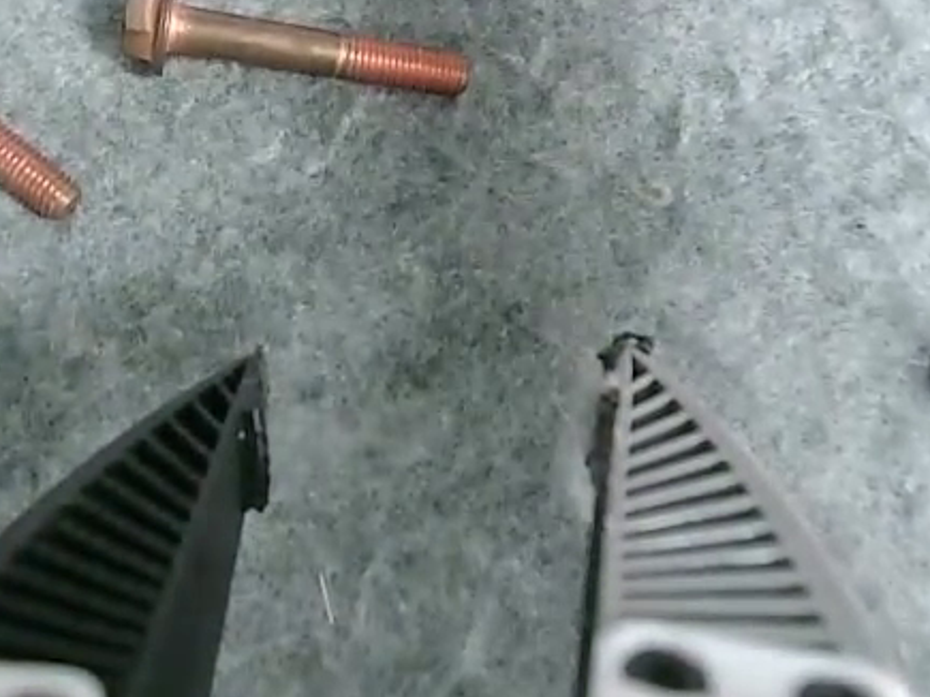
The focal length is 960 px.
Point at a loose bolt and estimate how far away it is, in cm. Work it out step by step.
Location: (285, 50)
Edges: (125, 19), (451, 50)
Span in the image = √((451 − 125)² + (50 − 19)²) = 327 px
Actual span ≈ 7.0 cm
Distance = focal length × actual span / span in the image = 960 × 7.0 / 327 = 20.6 cm
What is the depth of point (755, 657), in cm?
7.5
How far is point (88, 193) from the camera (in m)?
0.199
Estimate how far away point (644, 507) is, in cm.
9.6
